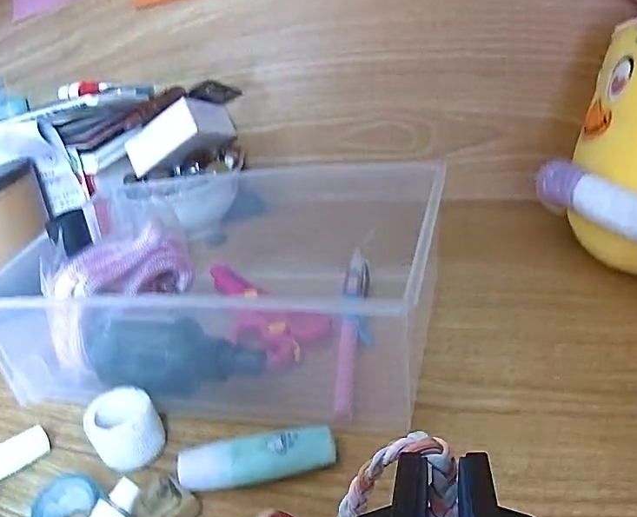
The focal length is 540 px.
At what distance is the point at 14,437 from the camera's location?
0.873 ft

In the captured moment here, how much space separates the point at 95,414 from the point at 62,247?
0.106 meters

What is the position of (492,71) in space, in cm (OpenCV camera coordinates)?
(13.3, -15.6, 40.3)

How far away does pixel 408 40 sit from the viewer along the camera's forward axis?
414mm

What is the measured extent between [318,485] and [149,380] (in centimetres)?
10.4

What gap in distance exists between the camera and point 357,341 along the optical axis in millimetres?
210

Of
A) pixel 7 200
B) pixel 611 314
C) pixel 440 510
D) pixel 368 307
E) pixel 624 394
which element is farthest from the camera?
pixel 7 200

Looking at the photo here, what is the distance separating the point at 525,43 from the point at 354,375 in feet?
1.020

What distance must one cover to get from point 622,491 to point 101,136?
446 millimetres

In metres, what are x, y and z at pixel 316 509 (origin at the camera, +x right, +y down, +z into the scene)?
(-0.004, 0.102, 0.204)

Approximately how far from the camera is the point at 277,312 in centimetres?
21.3

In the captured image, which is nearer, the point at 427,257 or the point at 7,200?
the point at 427,257

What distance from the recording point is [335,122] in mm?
465

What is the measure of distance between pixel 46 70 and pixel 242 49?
253 mm

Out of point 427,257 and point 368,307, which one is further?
point 427,257

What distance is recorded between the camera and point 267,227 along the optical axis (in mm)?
380

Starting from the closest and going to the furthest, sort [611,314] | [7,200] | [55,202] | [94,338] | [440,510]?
[440,510], [94,338], [611,314], [7,200], [55,202]

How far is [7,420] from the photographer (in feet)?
0.957

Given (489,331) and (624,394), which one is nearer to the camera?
(624,394)

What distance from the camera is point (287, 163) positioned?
49.6cm

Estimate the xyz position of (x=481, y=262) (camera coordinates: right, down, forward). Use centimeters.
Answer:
(11.2, 0.2, 36.1)

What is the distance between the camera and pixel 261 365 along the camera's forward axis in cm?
23.2

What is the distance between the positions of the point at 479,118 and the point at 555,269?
155 millimetres
